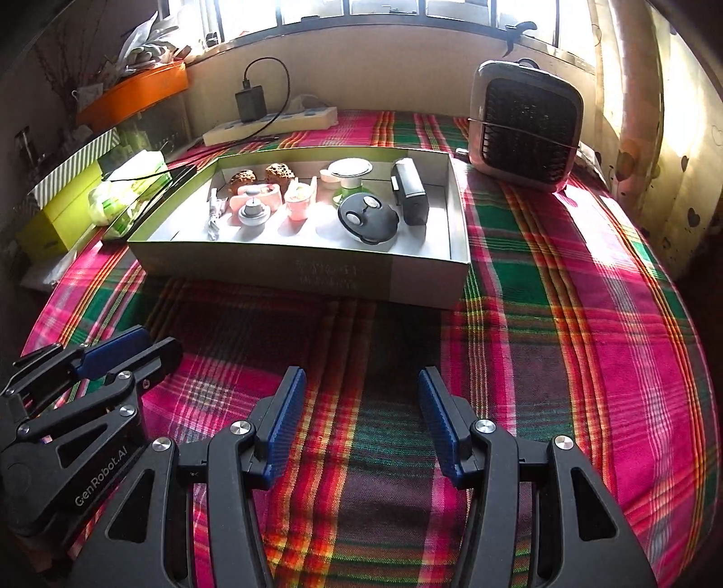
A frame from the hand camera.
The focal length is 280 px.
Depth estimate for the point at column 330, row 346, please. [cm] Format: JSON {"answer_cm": 14}
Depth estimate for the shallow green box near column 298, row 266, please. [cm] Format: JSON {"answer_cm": 14}
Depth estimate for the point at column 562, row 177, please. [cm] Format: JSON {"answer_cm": 21}
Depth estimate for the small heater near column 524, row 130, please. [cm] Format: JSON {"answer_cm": 19}
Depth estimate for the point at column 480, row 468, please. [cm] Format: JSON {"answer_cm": 6}
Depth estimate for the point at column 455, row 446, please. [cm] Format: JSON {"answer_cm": 7}
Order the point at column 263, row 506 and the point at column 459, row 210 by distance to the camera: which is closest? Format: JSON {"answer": "point at column 263, row 506"}
